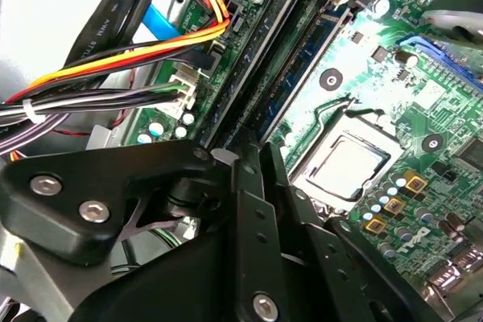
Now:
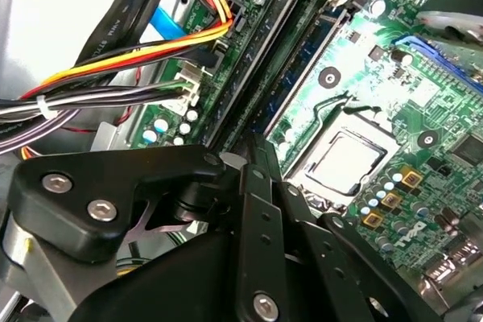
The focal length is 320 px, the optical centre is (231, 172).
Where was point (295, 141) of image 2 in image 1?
[296, 145]
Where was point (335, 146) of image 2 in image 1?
[336, 151]
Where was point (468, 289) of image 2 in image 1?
[473, 296]
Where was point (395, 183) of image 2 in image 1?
[399, 188]
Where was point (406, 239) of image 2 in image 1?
[410, 245]
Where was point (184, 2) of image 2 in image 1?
[180, 1]
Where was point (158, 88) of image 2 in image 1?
[152, 91]
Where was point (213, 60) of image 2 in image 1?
[210, 62]
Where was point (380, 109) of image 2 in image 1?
[383, 112]
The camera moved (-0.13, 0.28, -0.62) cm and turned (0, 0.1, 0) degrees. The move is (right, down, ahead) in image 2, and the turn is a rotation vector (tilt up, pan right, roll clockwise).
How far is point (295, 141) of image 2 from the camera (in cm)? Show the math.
Match in image 1: (296, 145)
Lens distortion: small
With the camera's turn undone = (296, 145) rotated by (0, -0.1, 0) degrees = (295, 145)
Shift in y = 145 - 141 = 4 px, too small to triangulate
Estimated depth ≈ 18.9 cm
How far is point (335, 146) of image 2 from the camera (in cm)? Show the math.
Match in image 1: (336, 151)
Lens distortion: small
With the camera's turn undone = (336, 151) rotated by (0, -0.1, 0) degrees = (335, 151)
Shift in y = 151 - 146 = 5 px, too small to triangulate
Estimated depth ≈ 18.7 cm
